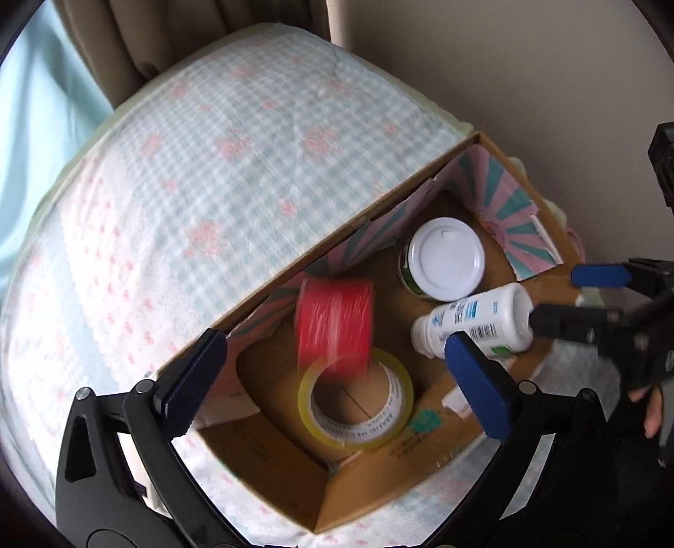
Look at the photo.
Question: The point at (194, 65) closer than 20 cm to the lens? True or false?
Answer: False.

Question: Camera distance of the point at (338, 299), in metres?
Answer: It's roughly 0.145 m from the lens.

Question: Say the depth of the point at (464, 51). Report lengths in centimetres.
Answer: Looks like 32.9 cm.

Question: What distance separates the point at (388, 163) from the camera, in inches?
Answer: Estimated at 11.0 in.

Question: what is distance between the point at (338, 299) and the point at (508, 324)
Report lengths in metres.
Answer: Approximately 0.109 m.

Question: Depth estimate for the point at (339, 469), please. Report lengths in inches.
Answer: 7.4 in, roughly.

